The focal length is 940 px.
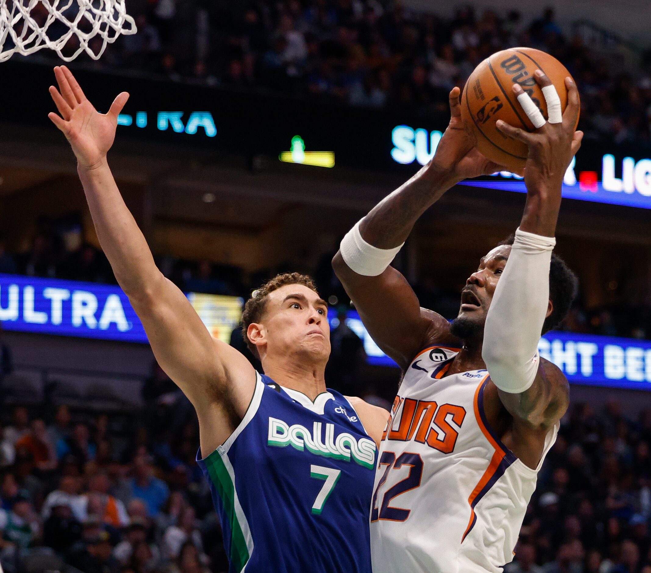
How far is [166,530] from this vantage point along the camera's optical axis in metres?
8.84

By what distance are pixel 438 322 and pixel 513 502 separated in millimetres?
785

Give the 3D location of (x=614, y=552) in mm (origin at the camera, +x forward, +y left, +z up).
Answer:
(10875, -3329, -3067)

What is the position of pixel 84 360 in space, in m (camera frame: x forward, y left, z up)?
(13.25, 3.39, -1.04)

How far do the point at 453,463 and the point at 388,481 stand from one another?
0.25 meters

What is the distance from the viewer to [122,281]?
3.07 m

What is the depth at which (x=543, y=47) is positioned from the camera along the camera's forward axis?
1789cm

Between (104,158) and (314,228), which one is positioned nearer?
(104,158)

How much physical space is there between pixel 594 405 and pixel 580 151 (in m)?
5.21

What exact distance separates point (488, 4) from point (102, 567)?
1437 centimetres

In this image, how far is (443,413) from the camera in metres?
3.22

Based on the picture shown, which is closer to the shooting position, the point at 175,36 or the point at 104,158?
the point at 104,158

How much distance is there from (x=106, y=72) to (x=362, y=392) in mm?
5327

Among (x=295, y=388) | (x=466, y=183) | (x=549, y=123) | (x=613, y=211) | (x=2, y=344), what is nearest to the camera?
(x=549, y=123)

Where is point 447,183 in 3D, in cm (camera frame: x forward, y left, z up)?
(330, -43, 36)

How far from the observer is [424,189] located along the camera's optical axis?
3285 mm

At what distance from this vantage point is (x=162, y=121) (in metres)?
11.5

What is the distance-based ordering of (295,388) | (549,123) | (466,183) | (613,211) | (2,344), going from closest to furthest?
(549,123) → (295,388) → (2,344) → (466,183) → (613,211)

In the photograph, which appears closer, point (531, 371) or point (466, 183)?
point (531, 371)

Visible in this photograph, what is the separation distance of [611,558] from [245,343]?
325 inches

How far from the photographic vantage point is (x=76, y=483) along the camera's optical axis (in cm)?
862

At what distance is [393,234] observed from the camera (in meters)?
3.35

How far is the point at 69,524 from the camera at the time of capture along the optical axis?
26.5ft
